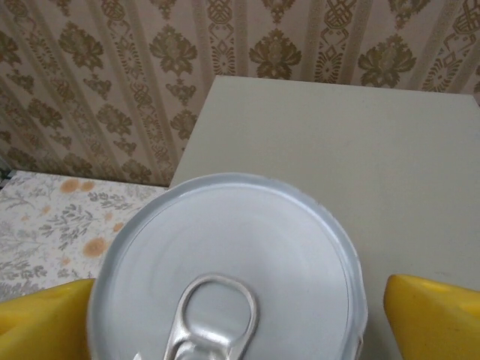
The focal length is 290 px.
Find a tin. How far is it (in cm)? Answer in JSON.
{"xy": [250, 229], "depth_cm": 9.2}
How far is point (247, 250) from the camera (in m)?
0.088
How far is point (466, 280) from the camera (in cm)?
13.8
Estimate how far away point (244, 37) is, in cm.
37.5
